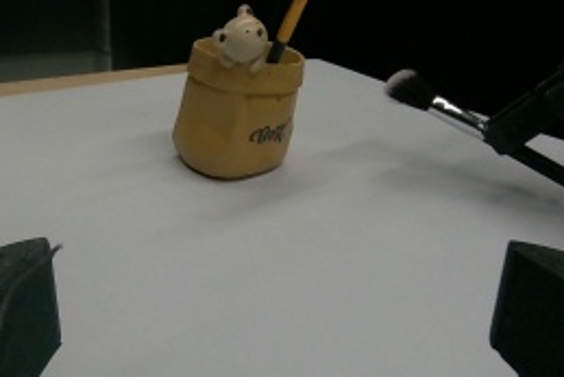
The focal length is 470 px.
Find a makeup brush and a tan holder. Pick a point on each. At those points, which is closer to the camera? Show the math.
Makeup brush: pixel (410, 88), depth ≈ 34.4 cm
Tan holder: pixel (234, 125), depth ≈ 29.9 cm
Comparison: 29.9 < 34.4
Answer: tan holder
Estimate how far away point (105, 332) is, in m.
0.196
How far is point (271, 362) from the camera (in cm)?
19.3
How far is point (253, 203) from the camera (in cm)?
30.1
